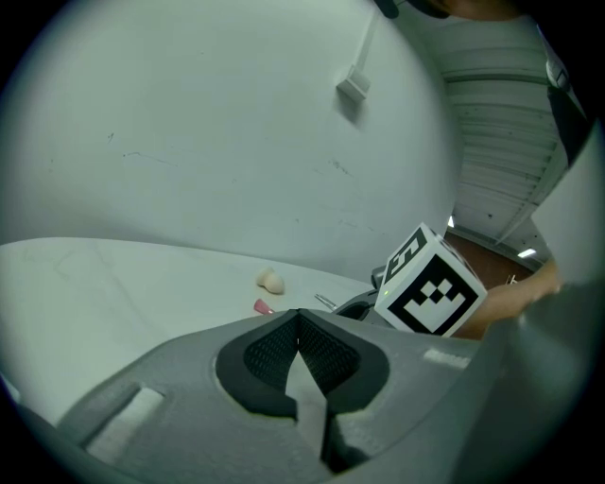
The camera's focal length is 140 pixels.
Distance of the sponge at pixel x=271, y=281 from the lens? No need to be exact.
It's about 26 centimetres away.
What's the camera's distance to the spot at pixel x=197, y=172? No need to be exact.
Looks like 24 centimetres.
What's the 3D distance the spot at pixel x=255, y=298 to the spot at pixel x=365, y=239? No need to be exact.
I get 48 centimetres.
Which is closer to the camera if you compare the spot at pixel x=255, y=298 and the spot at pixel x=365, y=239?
The spot at pixel x=255, y=298 sits closer.
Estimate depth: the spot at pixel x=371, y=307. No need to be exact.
15 centimetres from the camera.
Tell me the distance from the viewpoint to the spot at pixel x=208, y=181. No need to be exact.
Its depth is about 26 centimetres.
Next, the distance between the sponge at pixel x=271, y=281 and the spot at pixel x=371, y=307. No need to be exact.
~17 centimetres
